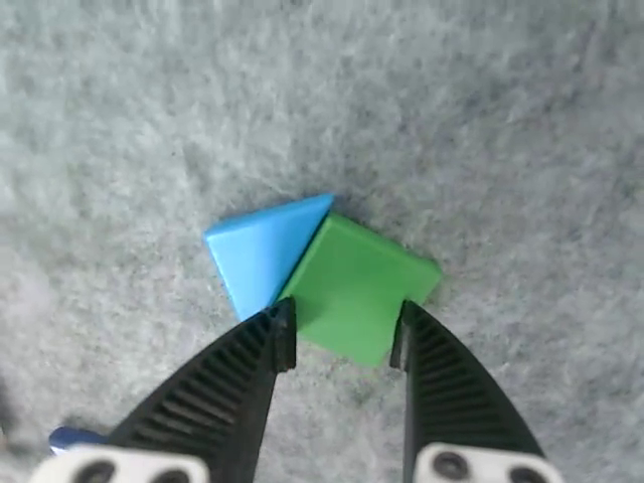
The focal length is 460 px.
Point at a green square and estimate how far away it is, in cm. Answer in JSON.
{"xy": [352, 281], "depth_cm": 11.7}
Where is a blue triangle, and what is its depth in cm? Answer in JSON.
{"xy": [258, 247], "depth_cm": 11.5}
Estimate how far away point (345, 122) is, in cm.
10.9
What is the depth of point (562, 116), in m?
0.106
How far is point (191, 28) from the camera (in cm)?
10.3
